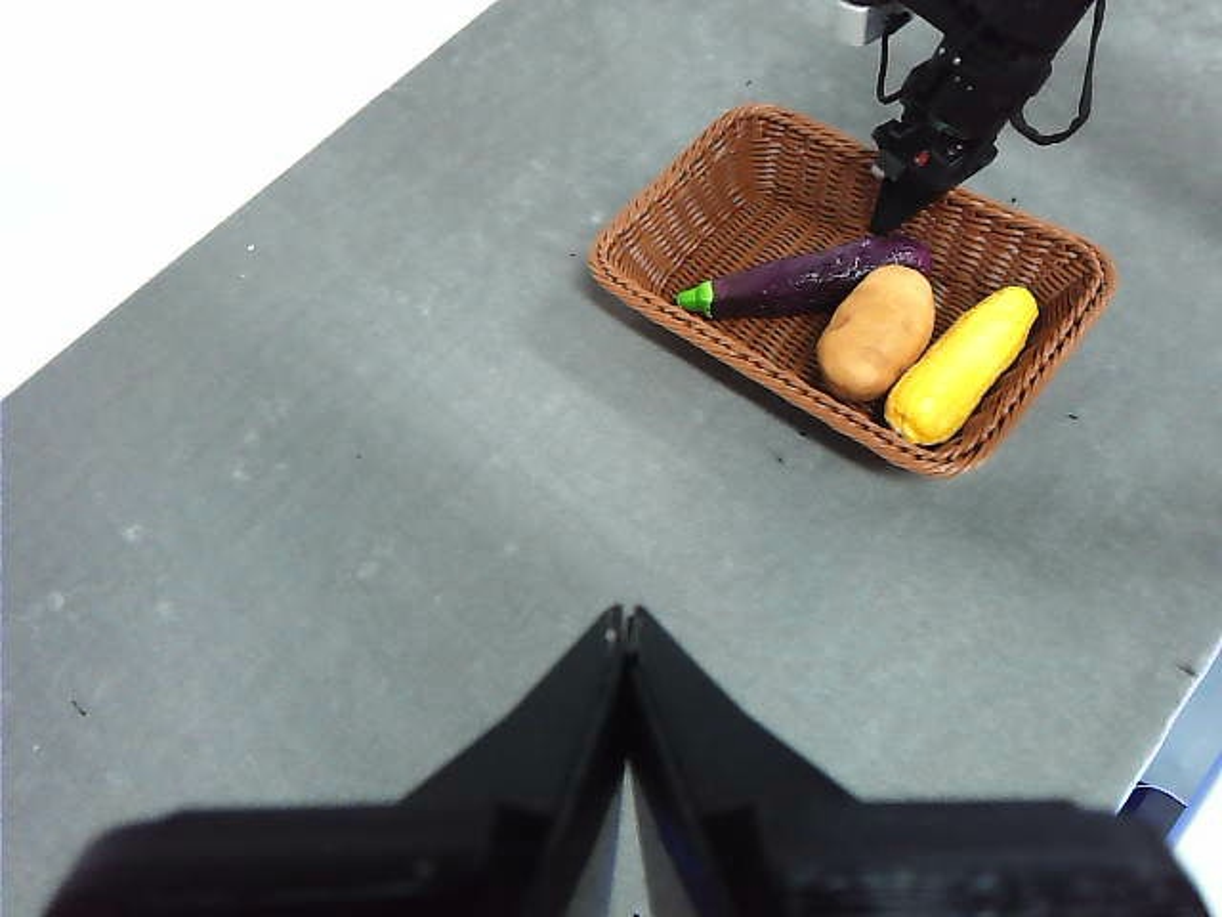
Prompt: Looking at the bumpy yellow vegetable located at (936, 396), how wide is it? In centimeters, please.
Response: 4.1 centimeters

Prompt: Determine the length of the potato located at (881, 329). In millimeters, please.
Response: 90 millimeters

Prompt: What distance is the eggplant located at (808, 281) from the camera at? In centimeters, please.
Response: 57.1 centimeters

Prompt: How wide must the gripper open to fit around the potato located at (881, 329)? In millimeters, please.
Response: 55 millimeters

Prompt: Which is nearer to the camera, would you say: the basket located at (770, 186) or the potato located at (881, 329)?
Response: the potato

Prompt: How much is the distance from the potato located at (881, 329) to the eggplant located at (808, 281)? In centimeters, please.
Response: 7.5 centimeters

